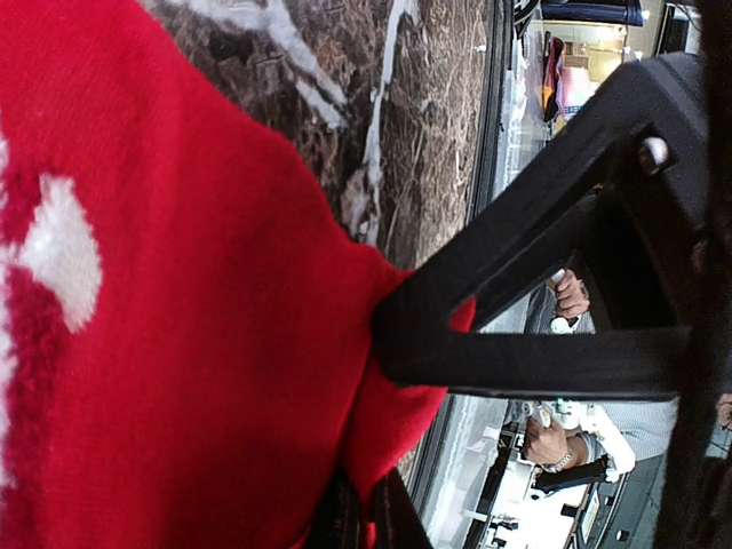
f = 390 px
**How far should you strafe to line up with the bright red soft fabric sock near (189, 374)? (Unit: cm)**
2.2 centimetres left

